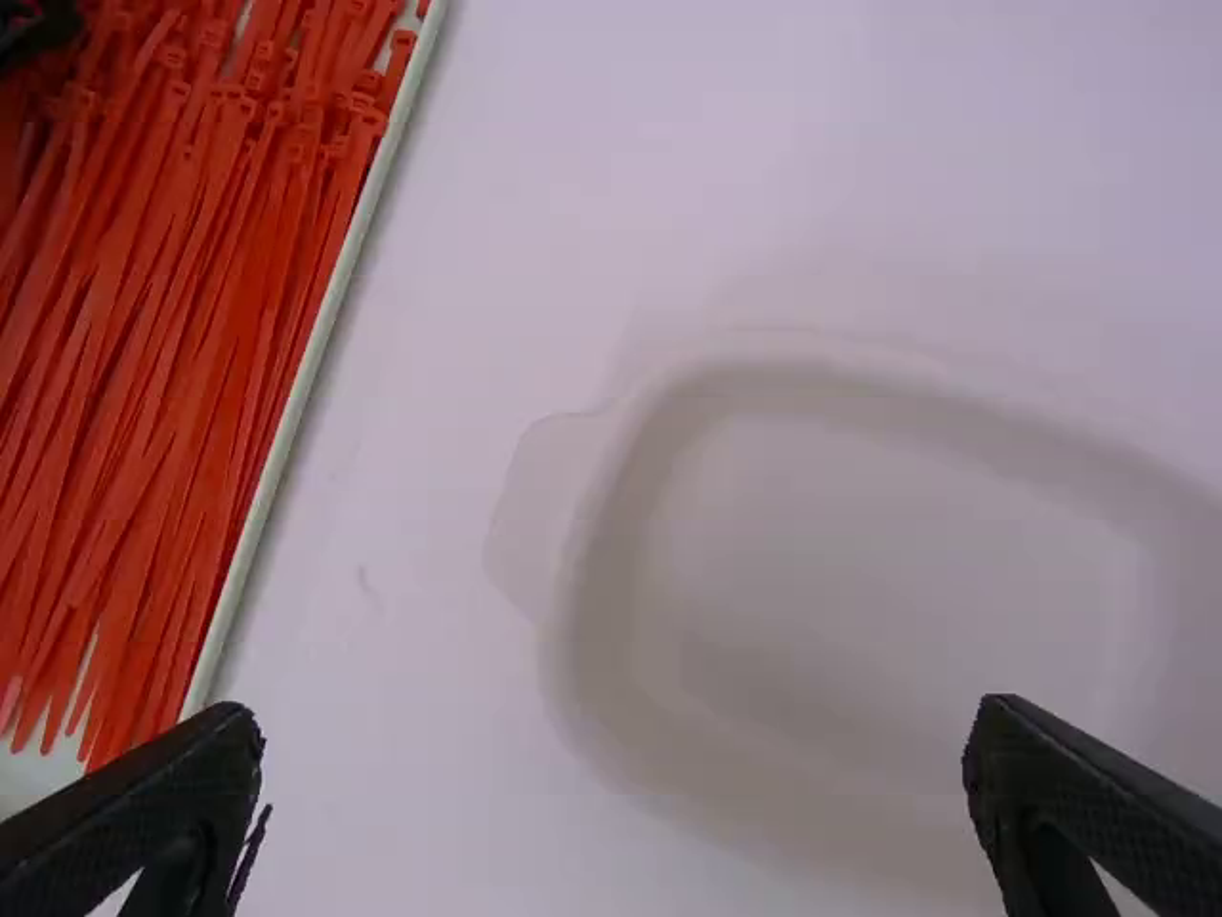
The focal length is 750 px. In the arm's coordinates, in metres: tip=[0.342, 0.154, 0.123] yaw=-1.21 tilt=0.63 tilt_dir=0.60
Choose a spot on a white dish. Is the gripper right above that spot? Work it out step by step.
White dish: pixel (812, 543)
Where the gripper would land: (702, 645)
Offset right in the image ≈ 0.037 m
Offset up in the image ≈ 0.033 m
Image right, in the arm's axes = (cos(yaw), sin(yaw)) = (cos(-1.21), sin(-1.21)) = (0.353, -0.936)
Image up, in the arm's axes = (-sin(yaw), cos(yaw)) = (0.936, 0.353)
Move = offset right × image right + offset up × image up = 0.037 × (0.353, -0.936) + 0.033 × (0.936, 0.353) = (0.044, -0.023) m
New position = tip + move = (0.342, 0.154) + (0.044, -0.023) = (0.386, 0.131) m
Distance to move = √(0.044² + (-0.023)²) = 0.050 m
Lined up (within 0.02 m)? 0.050 ≥ 0.02, so no
